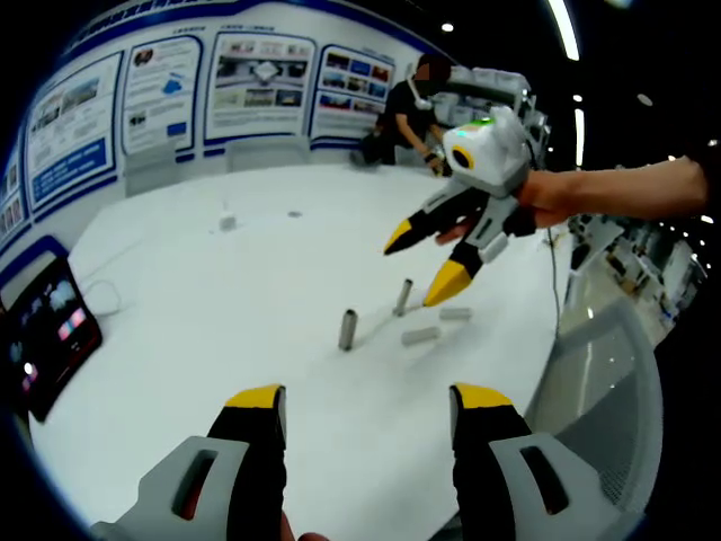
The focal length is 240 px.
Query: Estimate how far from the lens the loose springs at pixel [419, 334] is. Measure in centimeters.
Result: 29.0 centimeters
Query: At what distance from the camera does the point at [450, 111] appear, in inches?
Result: 84.1 inches
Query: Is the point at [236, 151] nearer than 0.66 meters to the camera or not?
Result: No
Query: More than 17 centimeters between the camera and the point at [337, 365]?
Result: Yes
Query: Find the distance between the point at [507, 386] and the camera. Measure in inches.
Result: 9.7 inches
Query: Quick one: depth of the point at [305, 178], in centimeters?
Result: 85.6 centimeters
